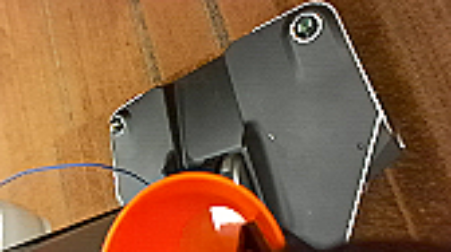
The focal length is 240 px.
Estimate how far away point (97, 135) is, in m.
1.138
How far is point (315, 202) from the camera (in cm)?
41.3
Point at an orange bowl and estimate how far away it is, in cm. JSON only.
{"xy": [186, 215], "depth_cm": 17.1}
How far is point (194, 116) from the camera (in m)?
0.598
